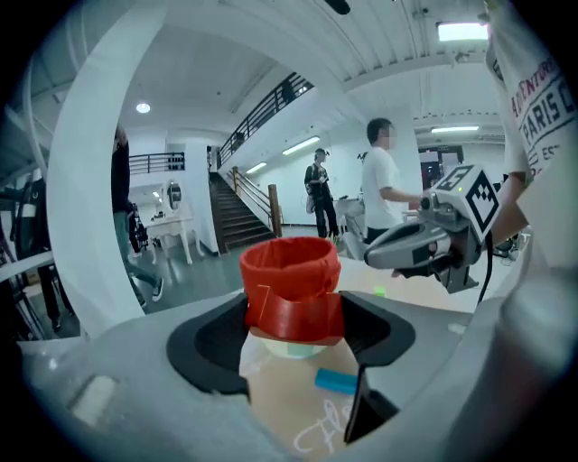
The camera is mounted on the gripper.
### how far away is point 273,198 from point 267,133
Answer in meters. Answer in JSON.
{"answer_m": 1.67}

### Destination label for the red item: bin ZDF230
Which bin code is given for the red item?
The red item's bin code is ZDF230.

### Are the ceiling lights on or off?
They are on.

### Does the container @ 289,262 fall at a range of less than 0.2 m from the camera? Answer in JSON.
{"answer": false}

### How far away from the viewer does point 224,268 sit in meters? Answer in JSON.
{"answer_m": 1.81}

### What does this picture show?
A gripper with black fingers holds a red, cup-like object over a table in a large indoor room with several people around.

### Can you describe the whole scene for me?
In the foreground, black gripper fingers hold a red, rounded object above a tabletop with a small blue item on it. To the right is another grey device carrying a cube with a black-and-white marker pattern. Behind them are people standing in a bright room with white walls, a staircase and an upper level with railings.

